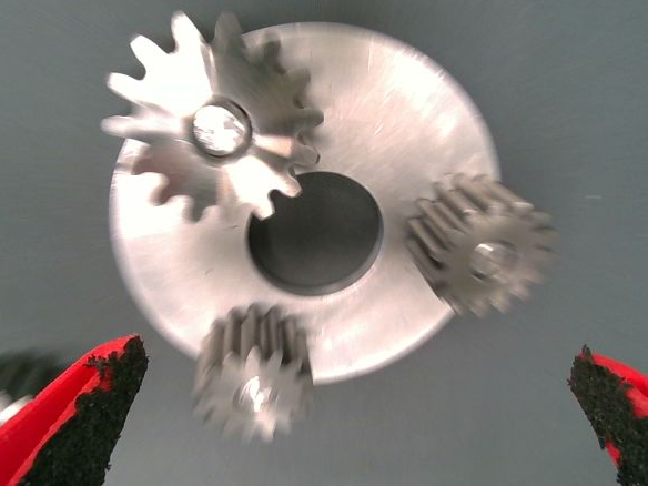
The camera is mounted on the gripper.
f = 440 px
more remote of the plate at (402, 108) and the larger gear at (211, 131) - The plate.
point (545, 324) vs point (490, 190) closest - Point (490, 190).
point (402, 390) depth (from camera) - 0.21 m.
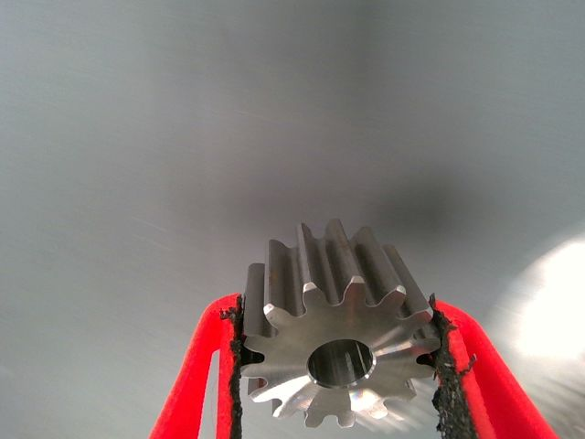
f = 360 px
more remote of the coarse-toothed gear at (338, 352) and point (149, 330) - Point (149, 330).
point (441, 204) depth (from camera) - 0.15 m.
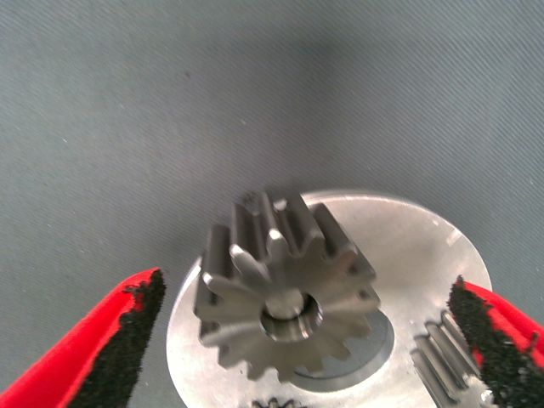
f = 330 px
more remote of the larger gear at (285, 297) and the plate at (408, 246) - The plate.
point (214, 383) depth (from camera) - 0.13 m.
